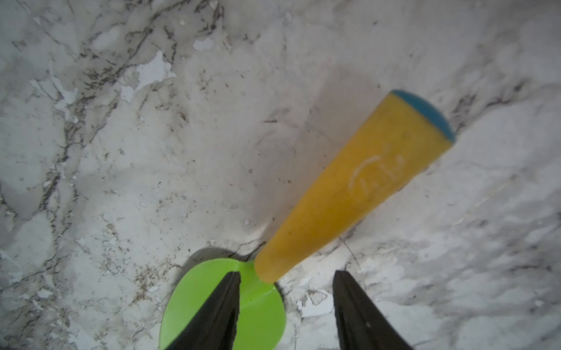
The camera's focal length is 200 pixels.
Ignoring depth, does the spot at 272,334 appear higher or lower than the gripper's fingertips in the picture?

The spot at 272,334 is lower in the picture.

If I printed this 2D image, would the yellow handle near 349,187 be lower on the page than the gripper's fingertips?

No.

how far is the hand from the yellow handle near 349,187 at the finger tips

From the end effector fingertips to the yellow handle near 349,187 it is 5.8 cm.

